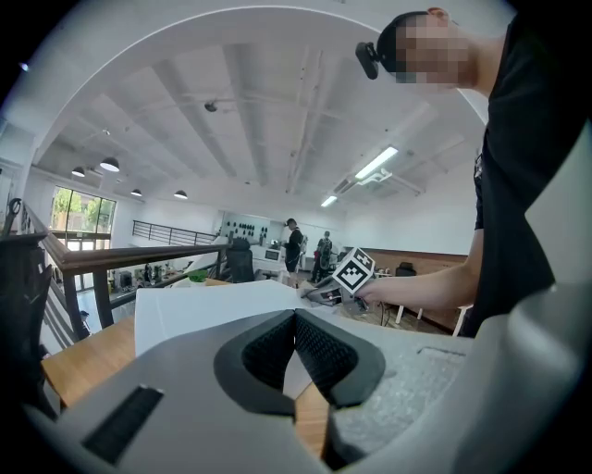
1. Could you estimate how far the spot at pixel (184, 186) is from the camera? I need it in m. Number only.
5.16
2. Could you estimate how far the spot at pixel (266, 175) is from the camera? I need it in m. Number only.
5.09
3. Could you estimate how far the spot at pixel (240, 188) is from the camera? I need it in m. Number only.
5.67
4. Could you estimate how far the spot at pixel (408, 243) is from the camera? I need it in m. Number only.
2.93
